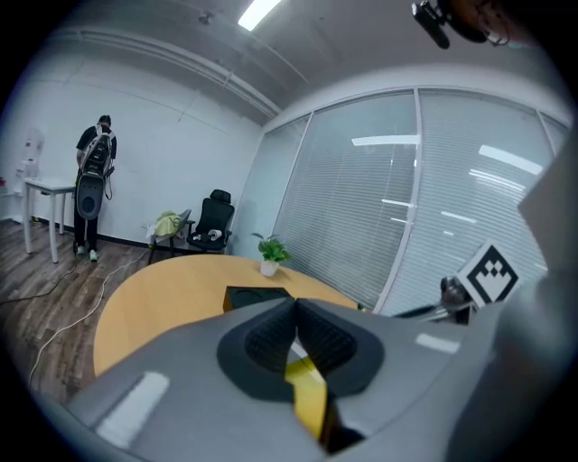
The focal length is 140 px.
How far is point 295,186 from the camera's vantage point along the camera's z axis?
126.9cm

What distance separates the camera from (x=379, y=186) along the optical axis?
74.3 centimetres

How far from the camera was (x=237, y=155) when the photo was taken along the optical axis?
6.829 feet

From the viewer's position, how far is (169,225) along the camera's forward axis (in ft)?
4.23

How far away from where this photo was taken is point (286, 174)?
4.600 feet

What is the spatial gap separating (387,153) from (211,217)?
2.26 m

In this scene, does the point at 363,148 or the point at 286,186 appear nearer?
the point at 363,148

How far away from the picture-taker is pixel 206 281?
45.3 centimetres

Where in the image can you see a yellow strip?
(309, 388)

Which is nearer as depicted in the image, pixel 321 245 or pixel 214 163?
pixel 321 245

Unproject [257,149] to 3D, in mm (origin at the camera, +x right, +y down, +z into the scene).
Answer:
(-577, -1409, 2126)

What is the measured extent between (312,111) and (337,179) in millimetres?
1079

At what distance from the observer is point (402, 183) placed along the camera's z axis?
64.5cm

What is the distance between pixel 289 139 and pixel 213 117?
1421 mm

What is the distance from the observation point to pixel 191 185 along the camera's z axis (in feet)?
5.81

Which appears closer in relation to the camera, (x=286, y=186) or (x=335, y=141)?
(x=335, y=141)

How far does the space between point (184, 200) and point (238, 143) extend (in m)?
1.31

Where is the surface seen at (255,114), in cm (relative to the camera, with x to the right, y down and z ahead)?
(-67.1, -217.2, 204.1)
